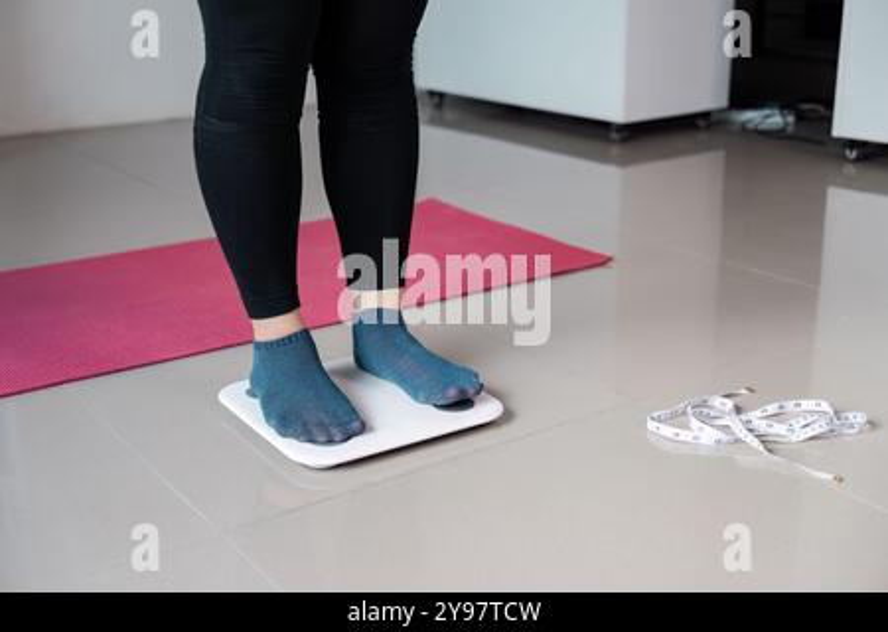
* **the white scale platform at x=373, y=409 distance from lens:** 2.33m
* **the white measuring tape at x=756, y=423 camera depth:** 2.32m
